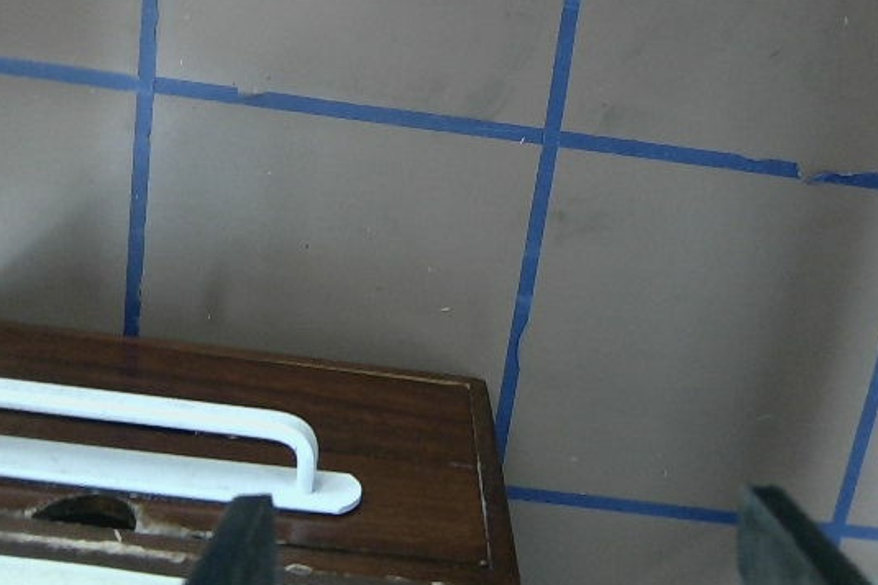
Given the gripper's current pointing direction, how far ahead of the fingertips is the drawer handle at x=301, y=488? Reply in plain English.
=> The forward distance from the fingertips along the approach axis to the drawer handle at x=301, y=488 is 6.2 inches.
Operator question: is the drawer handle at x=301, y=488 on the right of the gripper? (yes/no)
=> no
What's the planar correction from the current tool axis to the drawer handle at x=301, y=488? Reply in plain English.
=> The sideways and vertical offset from the gripper's axis to the drawer handle at x=301, y=488 is 2.9 inches to the left and 2.7 inches down.
